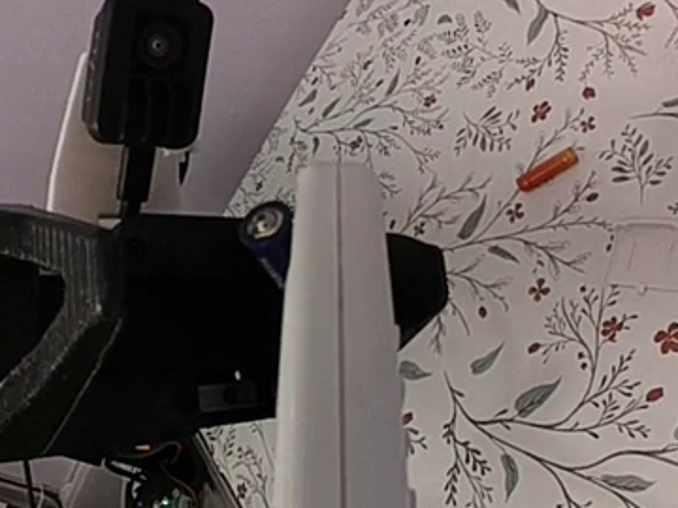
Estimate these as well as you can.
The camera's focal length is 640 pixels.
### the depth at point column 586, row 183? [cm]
37.2 cm

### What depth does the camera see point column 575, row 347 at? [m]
0.333 m

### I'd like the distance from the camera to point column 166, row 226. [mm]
185 mm

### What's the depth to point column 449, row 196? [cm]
46.4 cm

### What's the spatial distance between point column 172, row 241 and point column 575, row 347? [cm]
23.7 cm

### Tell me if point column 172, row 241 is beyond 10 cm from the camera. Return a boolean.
true

